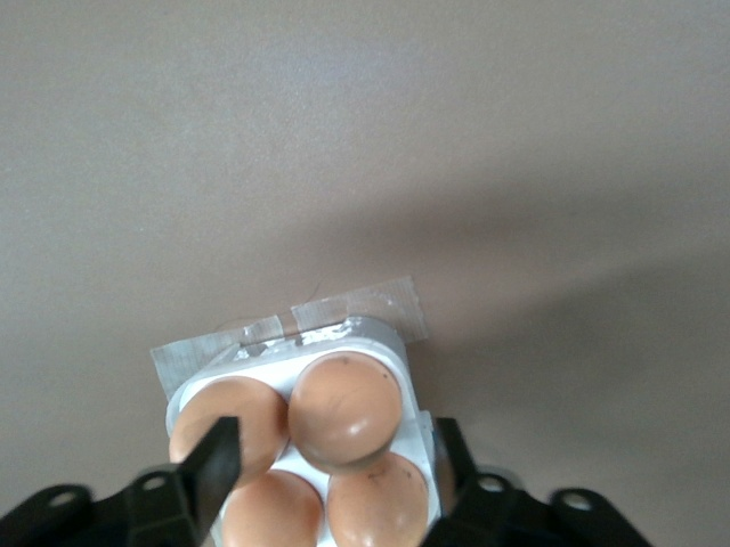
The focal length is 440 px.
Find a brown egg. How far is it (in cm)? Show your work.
Position in the image: (346, 410)
Opposite edges: (345, 352), (345, 471)
Size in pixels = 471 − 352 = 119 px
Actual size ≈ 4.1 cm
Depth = focal length × actual size ÷ size in pixels = 440 × 4.1 ÷ 119 = 15.2 cm
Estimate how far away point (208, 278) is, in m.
0.202
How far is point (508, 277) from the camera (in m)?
0.192
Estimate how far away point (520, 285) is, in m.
0.192
